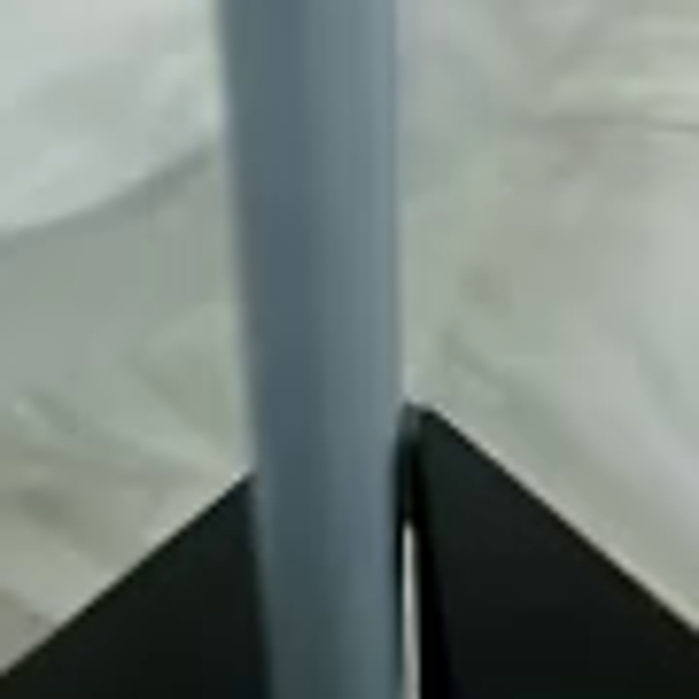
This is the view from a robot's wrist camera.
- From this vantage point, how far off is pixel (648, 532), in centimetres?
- 26.4 cm.
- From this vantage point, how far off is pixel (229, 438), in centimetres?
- 24.3 cm.
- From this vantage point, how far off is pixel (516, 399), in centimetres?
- 25.8 cm.
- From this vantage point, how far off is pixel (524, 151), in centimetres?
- 27.6 cm.
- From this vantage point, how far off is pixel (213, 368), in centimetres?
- 24.4 cm.
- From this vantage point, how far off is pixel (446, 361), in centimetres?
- 25.6 cm.
